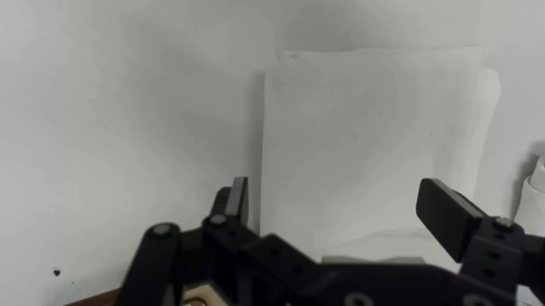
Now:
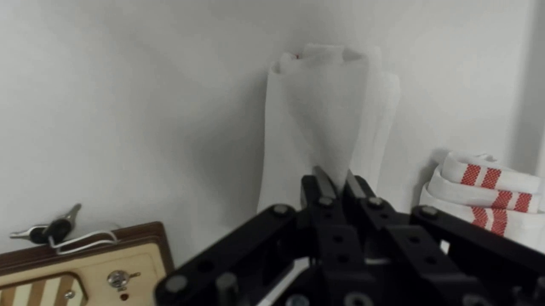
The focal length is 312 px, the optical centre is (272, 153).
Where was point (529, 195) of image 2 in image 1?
out of view
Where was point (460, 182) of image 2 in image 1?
out of view
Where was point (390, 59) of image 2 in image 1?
[482, 56]
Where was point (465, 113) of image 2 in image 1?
out of view
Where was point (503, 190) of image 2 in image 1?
out of view
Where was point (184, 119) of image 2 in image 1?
[284, 142]
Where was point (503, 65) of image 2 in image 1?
out of view
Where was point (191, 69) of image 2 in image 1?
[289, 95]
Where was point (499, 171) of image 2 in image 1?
out of view
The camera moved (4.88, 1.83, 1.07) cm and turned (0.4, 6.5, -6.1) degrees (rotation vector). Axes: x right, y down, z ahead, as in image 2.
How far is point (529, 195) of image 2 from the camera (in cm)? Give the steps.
In image 1: out of view, so can't triangulate
Depth by eye ≈ 25.8 cm
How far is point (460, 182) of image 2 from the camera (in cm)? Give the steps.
In image 1: out of view, so can't triangulate
Depth by eye ≈ 26.8 cm
